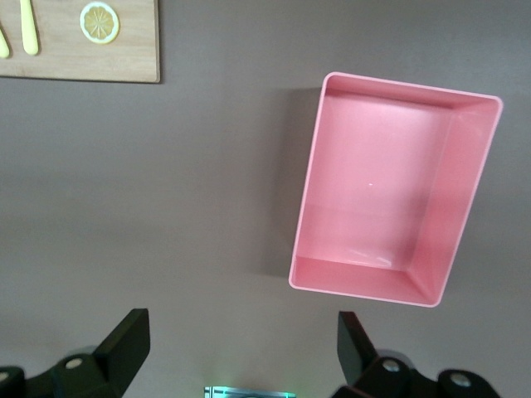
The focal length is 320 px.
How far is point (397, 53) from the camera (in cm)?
50.4
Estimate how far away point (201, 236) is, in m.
0.592
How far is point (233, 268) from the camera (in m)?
0.606
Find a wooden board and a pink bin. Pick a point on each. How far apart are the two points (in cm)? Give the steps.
Wooden board: at (67, 55), depth ≈ 50.8 cm
Pink bin: at (401, 148), depth ≈ 54.0 cm
Difference across the image ≈ 56.4 cm
Depth difference = 54.0 - 50.8 = 3.2 cm
Straight-line distance = √(difference across the image² + depth difference²) = √(56.4² + 3.2²) = 56.5 cm
